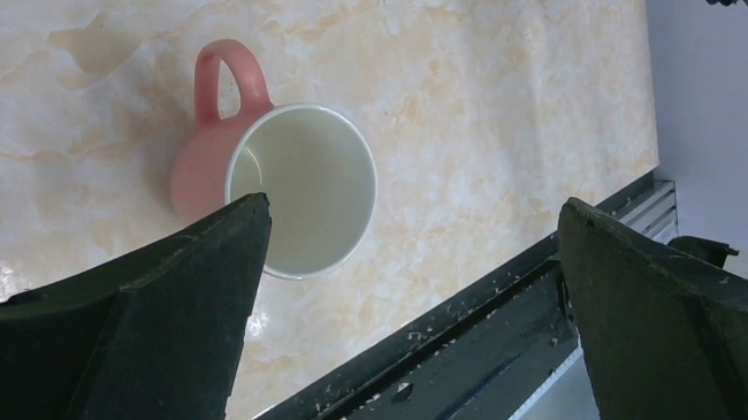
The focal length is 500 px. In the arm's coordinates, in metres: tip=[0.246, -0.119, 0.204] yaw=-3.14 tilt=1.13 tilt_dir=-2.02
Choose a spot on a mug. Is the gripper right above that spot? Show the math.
Mug: at (287, 151)
Going straight down, the gripper lands at: (182, 197)
Offset right in the image ≈ 0.041 m
Offset up in the image ≈ 0.027 m
Image right, in the arm's axes = (cos(yaw), sin(yaw)) = (cos(-3.14), sin(-3.14)) = (-1.000, -0.002)
Image up, in the arm's axes = (-sin(yaw), cos(yaw)) = (0.002, -1.000)
Move = offset right * image right + offset up * image up = 0.041 * (-1.000, -0.002) + 0.027 * (0.002, -1.000) = (-0.041, -0.027) m
New position = tip + move = (0.246, -0.119) + (-0.041, -0.027) = (0.205, -0.146) m
Distance to move = sqrt((-0.041)^2 + (-0.027)^2) = 0.049 m
Lined up (within 0.02 m)? 0.049 >= 0.02, so no
